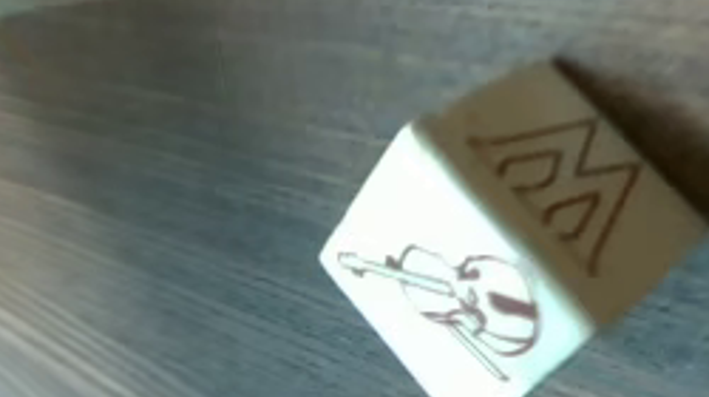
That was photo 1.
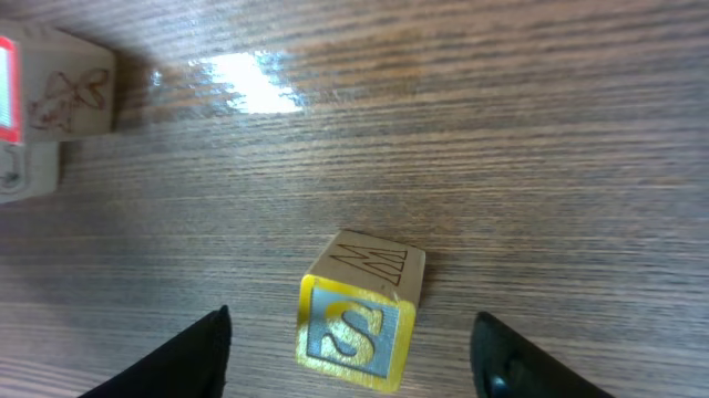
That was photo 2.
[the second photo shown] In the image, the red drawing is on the left.
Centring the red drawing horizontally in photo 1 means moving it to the left.
